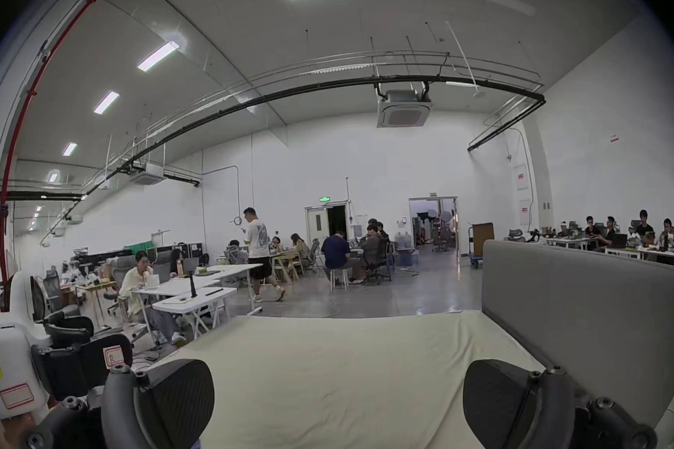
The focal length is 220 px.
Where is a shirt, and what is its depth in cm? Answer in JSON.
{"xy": [336, 247], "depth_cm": 413.7}
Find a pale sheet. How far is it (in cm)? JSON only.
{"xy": [333, 413], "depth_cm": 67.0}
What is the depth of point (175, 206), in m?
8.520
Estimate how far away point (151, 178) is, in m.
4.837
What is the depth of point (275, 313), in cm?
331.6
